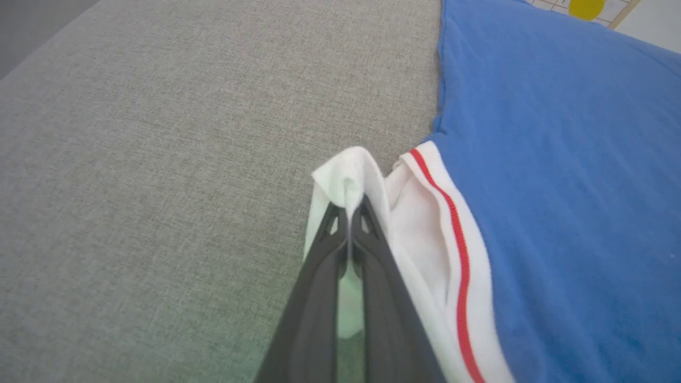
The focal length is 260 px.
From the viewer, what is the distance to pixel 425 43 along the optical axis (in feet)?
0.608

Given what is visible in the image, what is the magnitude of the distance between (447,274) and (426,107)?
97 millimetres

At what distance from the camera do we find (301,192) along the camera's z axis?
0.417ft

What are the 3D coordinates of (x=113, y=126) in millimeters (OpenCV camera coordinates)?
(-129, -31, 143)

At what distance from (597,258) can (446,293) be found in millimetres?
74

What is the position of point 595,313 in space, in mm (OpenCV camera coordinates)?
(105, 55, 100)

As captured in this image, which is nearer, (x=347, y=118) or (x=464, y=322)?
(x=464, y=322)

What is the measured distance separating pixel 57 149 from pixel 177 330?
0.413 ft

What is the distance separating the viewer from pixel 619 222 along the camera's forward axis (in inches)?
4.58

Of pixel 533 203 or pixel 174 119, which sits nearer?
pixel 533 203

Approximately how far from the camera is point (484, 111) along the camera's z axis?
0.148 metres

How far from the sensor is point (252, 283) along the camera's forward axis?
4.30 inches

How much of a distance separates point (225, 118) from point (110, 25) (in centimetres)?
14.8

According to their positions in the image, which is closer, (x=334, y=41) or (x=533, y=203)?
(x=533, y=203)

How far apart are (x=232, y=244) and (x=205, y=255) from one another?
1.2 cm

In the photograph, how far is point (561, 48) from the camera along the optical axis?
18.1 centimetres

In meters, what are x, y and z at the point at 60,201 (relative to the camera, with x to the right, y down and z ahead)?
(-0.140, 0.011, 0.123)

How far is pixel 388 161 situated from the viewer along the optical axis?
0.136 meters

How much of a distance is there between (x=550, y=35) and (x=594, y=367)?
0.703 feet

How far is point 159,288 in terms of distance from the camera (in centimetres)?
10.7

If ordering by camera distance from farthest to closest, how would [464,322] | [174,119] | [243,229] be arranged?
1. [174,119]
2. [243,229]
3. [464,322]

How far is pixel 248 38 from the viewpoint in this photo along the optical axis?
0.180 m

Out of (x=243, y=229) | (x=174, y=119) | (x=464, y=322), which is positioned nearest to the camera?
(x=464, y=322)
